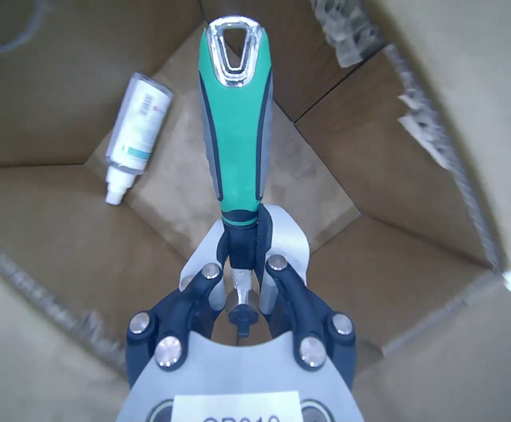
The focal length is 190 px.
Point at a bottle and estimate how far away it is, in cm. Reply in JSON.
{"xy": [137, 127], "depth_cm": 19.8}
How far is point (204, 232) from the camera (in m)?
0.253
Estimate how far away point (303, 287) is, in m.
0.079
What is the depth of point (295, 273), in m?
0.083
